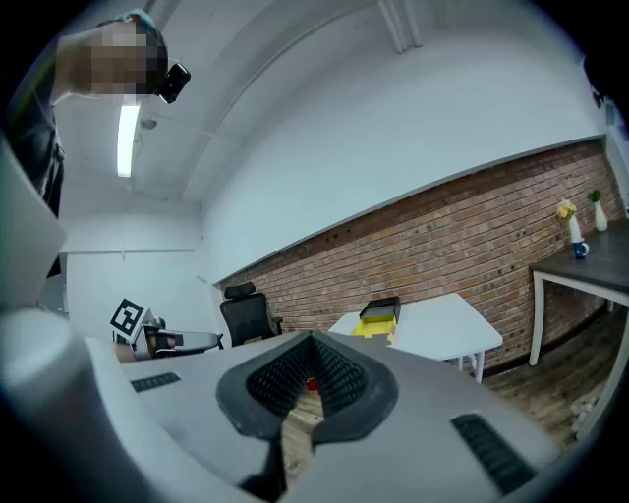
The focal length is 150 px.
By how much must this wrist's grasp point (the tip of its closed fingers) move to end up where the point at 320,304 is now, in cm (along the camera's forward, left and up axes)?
(115.2, -5.8, -36.1)

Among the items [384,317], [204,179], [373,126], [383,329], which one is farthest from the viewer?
[204,179]

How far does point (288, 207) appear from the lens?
1233 mm

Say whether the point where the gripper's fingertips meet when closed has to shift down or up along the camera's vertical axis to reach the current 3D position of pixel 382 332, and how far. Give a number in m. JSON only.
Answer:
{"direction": "down", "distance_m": 0.311}

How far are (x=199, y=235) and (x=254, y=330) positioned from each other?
2183 millimetres

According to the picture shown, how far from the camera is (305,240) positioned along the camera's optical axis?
1324mm

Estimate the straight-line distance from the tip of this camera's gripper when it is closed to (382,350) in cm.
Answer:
5.7

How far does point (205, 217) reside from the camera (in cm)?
234.3

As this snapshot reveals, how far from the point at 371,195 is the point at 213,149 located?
7.084 ft

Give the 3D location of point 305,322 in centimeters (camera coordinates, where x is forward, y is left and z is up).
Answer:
(136.0, 9.5, -63.8)

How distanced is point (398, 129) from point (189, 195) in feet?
10.746

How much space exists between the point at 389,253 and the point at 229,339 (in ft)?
9.278

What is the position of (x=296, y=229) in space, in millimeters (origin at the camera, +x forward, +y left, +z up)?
(1199, 154, 225)

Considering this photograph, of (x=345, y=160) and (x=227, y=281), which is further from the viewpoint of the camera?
(x=227, y=281)

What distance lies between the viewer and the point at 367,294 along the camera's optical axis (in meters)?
1.038

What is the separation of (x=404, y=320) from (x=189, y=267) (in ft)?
9.941

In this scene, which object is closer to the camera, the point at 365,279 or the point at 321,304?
the point at 365,279

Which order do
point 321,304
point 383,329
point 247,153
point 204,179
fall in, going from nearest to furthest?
point 383,329, point 321,304, point 247,153, point 204,179

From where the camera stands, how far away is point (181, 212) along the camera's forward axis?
218.1cm

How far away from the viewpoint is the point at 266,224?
139.2 centimetres

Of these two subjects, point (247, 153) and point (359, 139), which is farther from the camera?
point (247, 153)

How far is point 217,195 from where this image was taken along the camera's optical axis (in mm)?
2040

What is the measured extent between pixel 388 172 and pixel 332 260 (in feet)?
2.467

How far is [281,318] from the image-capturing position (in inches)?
51.17

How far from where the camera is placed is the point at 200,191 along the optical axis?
220.8 cm

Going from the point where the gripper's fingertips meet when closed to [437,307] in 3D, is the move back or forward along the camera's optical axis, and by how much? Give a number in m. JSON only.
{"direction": "forward", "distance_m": 0.544}

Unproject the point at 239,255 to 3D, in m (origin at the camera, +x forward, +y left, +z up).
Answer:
(1.702, 0.928, 0.010)
